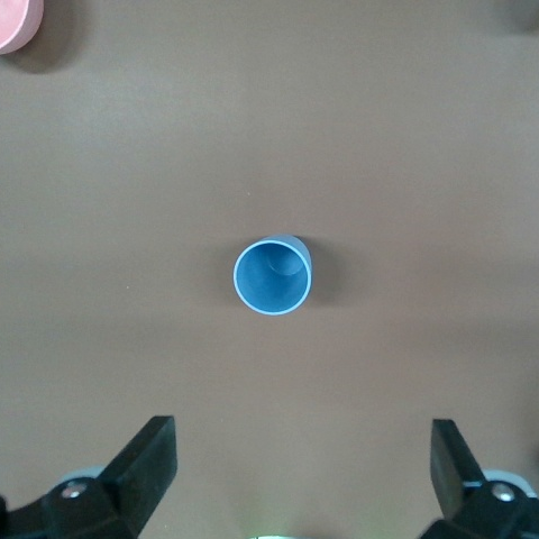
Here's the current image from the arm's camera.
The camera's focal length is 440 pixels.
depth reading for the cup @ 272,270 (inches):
21
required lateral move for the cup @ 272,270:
left
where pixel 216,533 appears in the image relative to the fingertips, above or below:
below
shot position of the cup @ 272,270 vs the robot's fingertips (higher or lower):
higher
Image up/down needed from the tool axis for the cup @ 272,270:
up
